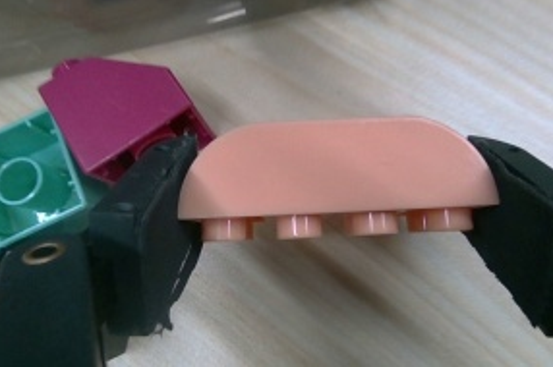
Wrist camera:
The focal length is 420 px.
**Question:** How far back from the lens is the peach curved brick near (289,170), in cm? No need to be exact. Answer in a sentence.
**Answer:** From the viewpoint of this photo, the peach curved brick near (289,170) is 7cm away.

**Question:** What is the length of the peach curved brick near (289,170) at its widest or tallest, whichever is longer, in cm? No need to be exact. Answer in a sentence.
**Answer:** The maximum extent of the peach curved brick near (289,170) is roughly 5cm.

